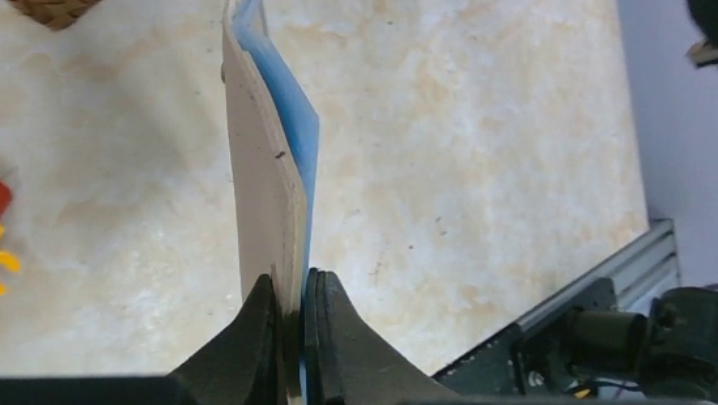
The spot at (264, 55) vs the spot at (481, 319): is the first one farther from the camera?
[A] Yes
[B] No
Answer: B
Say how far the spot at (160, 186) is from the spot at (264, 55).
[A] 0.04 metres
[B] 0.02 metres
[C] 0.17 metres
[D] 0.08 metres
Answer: C
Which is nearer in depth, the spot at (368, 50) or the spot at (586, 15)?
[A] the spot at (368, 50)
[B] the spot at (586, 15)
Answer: A
